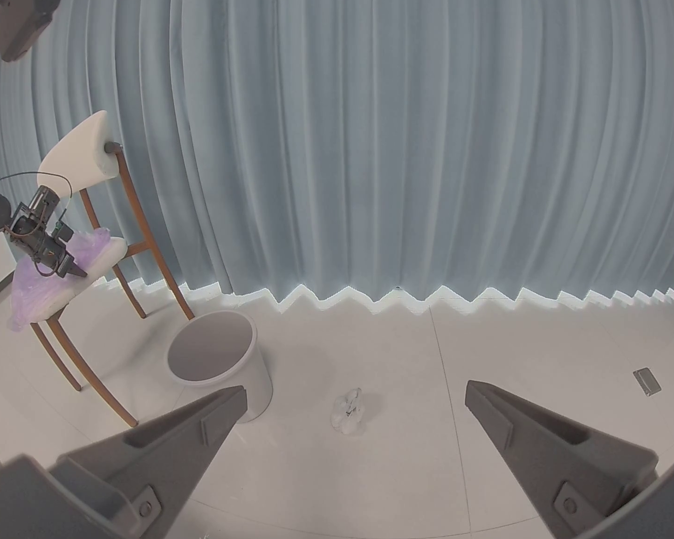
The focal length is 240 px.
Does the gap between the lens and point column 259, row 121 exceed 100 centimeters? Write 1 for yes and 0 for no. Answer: 0
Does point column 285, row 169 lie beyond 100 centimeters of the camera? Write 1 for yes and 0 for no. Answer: 0
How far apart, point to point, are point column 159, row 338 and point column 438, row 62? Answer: 133.2 centimeters
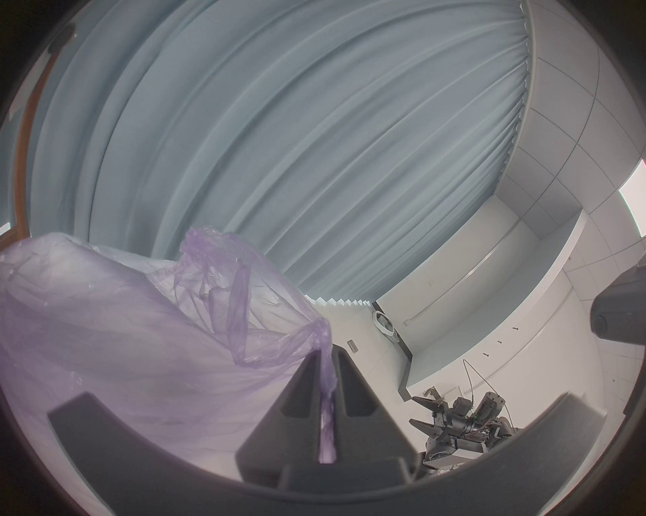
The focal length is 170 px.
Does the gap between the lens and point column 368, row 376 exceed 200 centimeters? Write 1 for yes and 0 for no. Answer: 0
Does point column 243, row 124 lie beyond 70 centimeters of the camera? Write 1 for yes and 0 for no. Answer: 0
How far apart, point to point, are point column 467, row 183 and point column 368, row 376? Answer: 191.2 centimeters
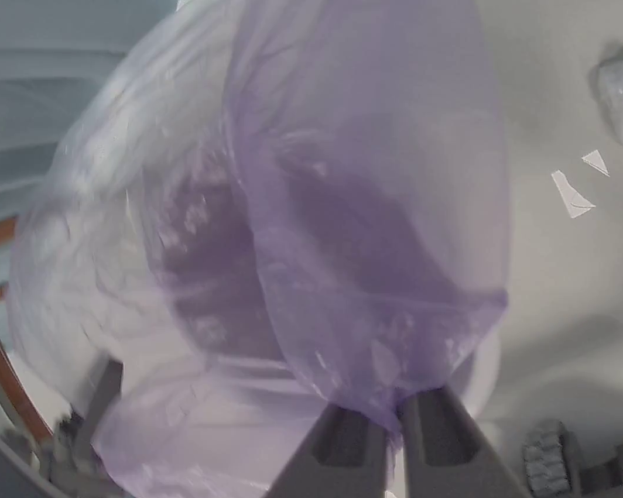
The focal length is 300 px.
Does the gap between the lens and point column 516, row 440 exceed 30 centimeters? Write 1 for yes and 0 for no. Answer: 1
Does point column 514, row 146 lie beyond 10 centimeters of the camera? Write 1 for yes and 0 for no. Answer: 1
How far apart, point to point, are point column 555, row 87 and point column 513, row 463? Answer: 63.3 centimeters
